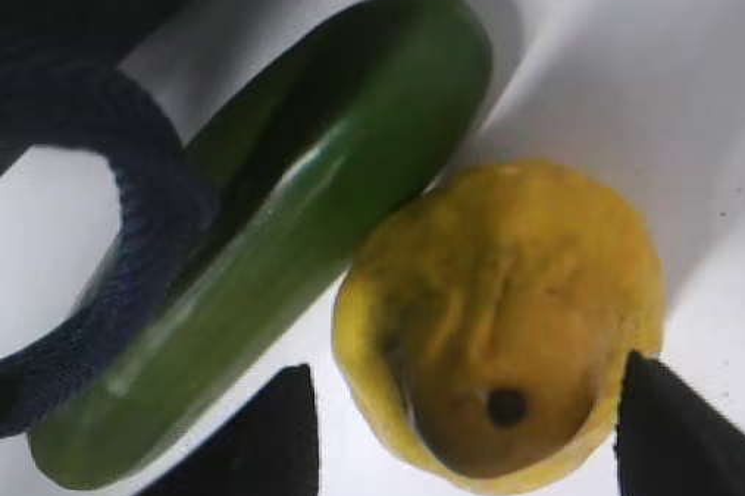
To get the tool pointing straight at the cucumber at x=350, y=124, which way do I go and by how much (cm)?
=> 2.3 cm to the left and 3.7 cm up
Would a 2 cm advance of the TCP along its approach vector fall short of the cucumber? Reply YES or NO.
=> YES
